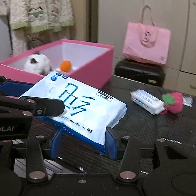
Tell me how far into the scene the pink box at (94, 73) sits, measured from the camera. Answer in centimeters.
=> 37.6
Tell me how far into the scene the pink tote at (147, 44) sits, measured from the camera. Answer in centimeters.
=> 96.4
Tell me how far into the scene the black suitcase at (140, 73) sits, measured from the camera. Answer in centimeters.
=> 98.2
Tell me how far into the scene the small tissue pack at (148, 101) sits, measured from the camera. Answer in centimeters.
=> 37.5
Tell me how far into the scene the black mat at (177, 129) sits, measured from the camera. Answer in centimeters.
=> 31.7
